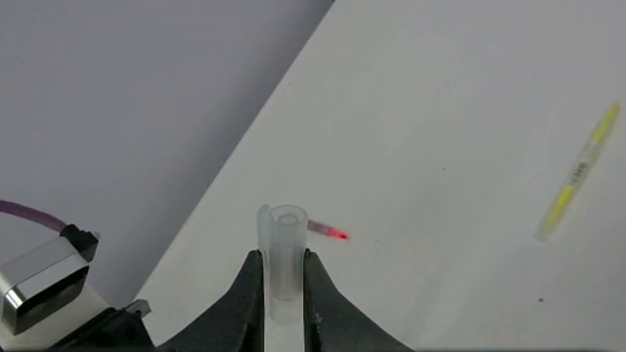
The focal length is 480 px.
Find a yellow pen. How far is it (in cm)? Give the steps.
Pixel: (576, 176)
Edge pixels: (542, 239), (618, 101)
Size in pixels = √((618 - 542)² + (239 - 101)²) = 158 px
True size ≈ 14.6 cm
Distance from the camera = focal length × true size / size in pixels = 480 × 14.6 / 158 = 44.4 cm
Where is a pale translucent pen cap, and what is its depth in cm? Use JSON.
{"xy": [284, 255], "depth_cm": 15.3}
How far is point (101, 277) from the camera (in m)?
0.793
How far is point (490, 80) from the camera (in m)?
0.533
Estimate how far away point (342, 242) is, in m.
0.552
